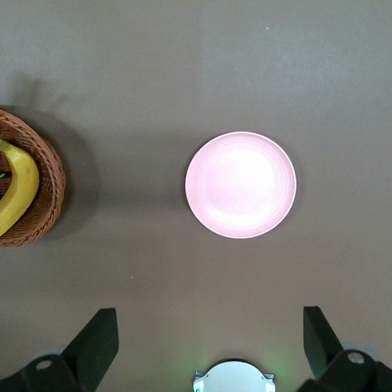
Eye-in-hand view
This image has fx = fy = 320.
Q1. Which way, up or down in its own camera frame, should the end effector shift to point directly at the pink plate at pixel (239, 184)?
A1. Up, in the image.

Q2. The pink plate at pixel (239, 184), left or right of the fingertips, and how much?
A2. Something like 29 mm right.

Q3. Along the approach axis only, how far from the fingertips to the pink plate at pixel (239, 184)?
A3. 412 mm ahead.

